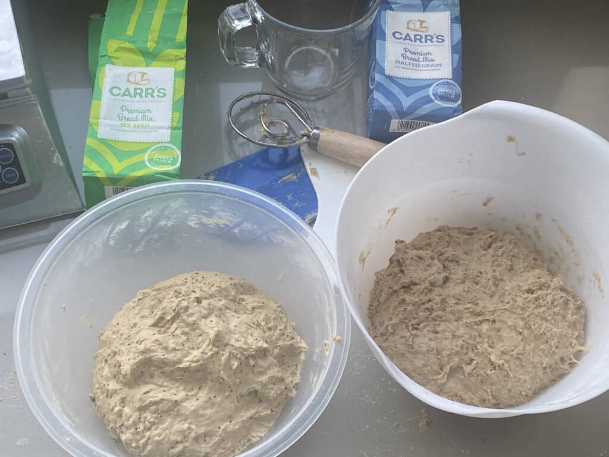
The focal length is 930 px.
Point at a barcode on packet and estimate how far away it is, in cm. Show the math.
Pixel: (407, 125)
Edges: (389, 126), (433, 123)
Span in the image = √((433 − 389)² + (126 − 123)²) = 44 px
Actual span ≈ 4.3 cm
Distance from the camera = focal length × actual span / span in the image = 930 × 4.3 / 44 = 90.9 cm
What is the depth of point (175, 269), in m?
0.873
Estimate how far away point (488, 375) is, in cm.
78.2
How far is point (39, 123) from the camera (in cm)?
78.0
